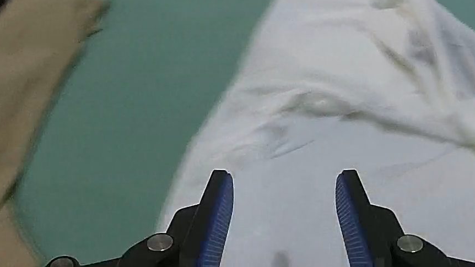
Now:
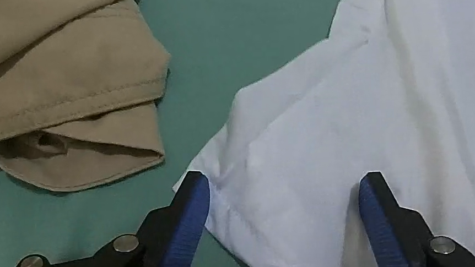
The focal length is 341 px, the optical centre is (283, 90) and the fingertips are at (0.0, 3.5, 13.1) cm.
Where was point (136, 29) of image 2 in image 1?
[11, 239]
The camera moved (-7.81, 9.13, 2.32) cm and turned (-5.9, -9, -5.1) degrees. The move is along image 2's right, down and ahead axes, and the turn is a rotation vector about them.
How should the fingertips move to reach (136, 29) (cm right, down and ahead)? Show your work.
Match in image 1: (11, 239)
Lens distortion: too large to triangulate
Estimated depth ≈ 15.3 cm
Right of the camera ≈ -7.1 cm
Down from the camera ≈ -3.0 cm
Offset = (right, down, depth) - fingertips = (-7.1, -3.0, 15.3) - (0.0, 3.5, 13.1) = (-7.1, -6.5, 2.2) cm
Between the fingers? no
